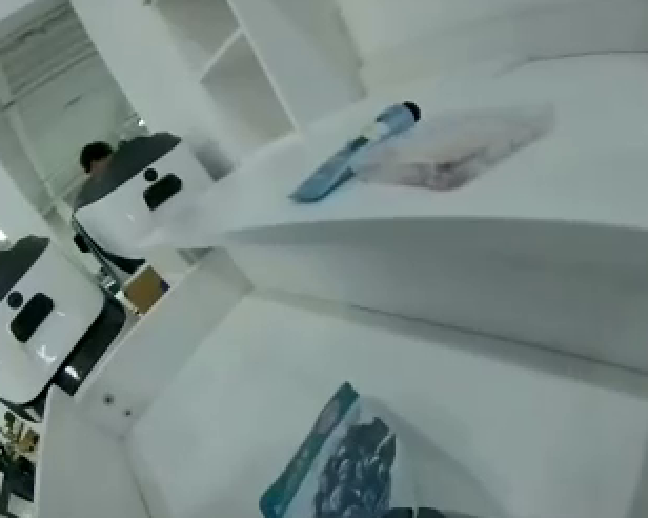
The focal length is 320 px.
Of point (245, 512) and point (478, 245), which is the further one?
point (245, 512)

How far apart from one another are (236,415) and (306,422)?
0.089 m

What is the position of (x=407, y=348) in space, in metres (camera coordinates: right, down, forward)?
(0.064, 0.069, 0.237)

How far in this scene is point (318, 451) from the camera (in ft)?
0.626

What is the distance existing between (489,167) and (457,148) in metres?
0.026

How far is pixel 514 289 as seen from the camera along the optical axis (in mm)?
157

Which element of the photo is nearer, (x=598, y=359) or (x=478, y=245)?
(x=478, y=245)

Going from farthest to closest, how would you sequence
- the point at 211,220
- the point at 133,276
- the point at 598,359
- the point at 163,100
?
the point at 163,100 → the point at 133,276 → the point at 211,220 → the point at 598,359

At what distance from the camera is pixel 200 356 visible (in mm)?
417

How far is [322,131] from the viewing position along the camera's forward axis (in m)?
0.531

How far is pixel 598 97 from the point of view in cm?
16.4

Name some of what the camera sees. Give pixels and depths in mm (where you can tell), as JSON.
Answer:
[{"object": "teal packet", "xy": [333, 462]}, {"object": "drawer floor", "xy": [581, 422], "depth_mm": 119}]

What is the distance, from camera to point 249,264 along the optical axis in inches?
17.41

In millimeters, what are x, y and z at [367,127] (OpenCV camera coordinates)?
(26, -90, 220)

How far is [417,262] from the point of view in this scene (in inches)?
8.08

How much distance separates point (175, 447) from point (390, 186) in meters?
0.328

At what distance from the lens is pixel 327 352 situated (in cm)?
28.5

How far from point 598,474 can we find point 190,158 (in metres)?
1.605
